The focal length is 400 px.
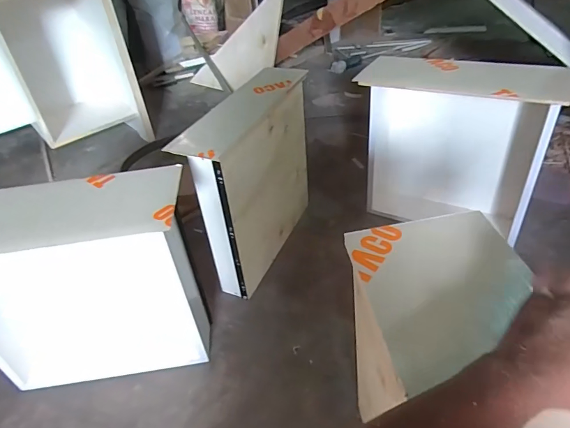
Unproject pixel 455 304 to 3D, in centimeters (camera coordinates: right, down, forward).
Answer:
(19.2, 10.2, 45.9)

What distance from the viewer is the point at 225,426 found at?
32.76 inches

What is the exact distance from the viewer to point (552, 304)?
0.369 meters

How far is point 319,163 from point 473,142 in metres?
0.646

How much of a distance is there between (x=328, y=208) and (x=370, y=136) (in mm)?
315

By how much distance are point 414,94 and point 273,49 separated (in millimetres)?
1283

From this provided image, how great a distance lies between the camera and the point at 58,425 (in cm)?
87.9

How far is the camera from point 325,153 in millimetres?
1819

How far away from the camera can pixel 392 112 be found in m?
1.252

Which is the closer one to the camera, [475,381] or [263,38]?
[475,381]

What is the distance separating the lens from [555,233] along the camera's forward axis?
1239 mm

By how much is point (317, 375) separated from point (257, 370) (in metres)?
0.140

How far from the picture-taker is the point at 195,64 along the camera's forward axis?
102.35 inches

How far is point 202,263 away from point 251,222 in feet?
1.460

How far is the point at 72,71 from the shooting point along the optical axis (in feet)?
6.887

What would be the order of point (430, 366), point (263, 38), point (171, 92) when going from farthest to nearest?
point (171, 92)
point (263, 38)
point (430, 366)

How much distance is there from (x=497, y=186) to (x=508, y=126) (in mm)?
181

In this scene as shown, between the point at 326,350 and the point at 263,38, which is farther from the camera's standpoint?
the point at 263,38

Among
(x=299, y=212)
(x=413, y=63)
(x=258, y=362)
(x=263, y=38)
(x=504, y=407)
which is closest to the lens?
(x=504, y=407)

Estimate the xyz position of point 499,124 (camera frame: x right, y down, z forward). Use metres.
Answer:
(0.590, -0.247, 1.111)

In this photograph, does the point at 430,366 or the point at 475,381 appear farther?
the point at 430,366

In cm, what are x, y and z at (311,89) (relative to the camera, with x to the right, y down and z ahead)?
(15.7, -75.2, 237.8)

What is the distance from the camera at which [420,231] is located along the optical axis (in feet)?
1.801
